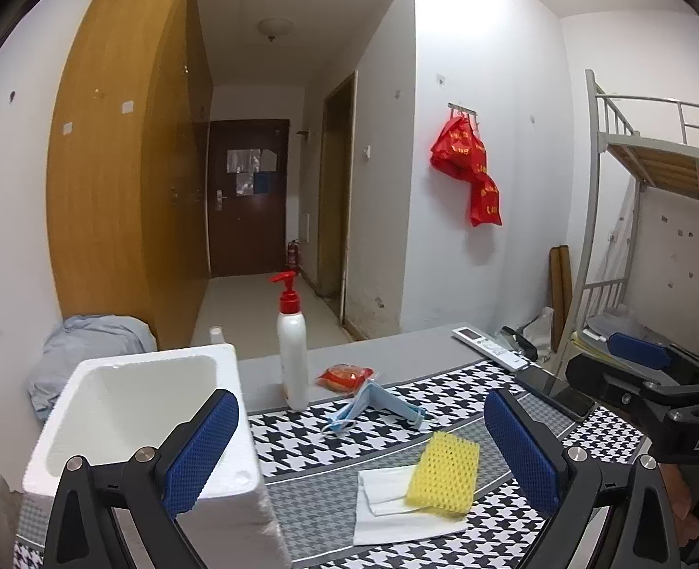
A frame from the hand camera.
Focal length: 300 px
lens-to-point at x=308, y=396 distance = 0.41 metres
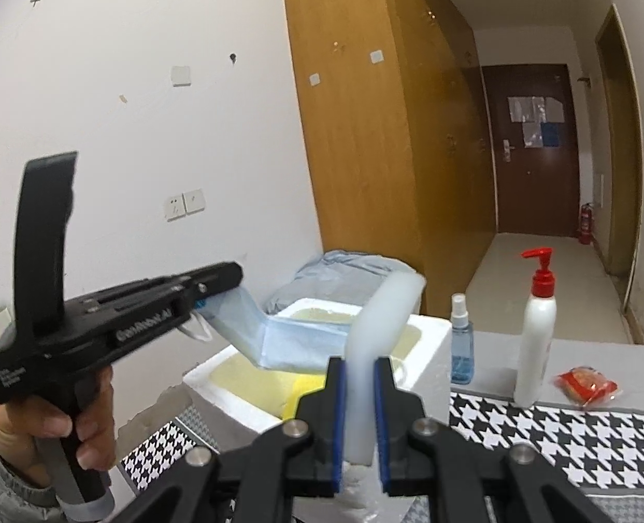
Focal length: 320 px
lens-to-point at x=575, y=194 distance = 2.67 metres
